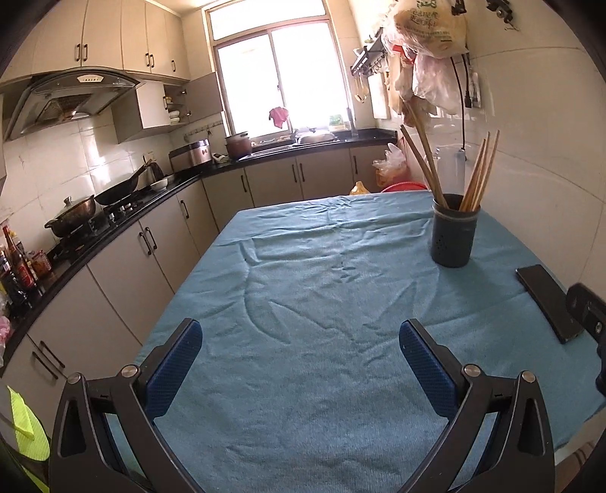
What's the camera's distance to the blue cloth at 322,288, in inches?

13.4 inches

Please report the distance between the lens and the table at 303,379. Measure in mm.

218 millimetres

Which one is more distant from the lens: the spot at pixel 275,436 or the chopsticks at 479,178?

The chopsticks at 479,178

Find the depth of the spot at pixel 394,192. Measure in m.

0.639 metres

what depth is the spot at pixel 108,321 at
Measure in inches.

26.7 inches

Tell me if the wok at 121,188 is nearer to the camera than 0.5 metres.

No

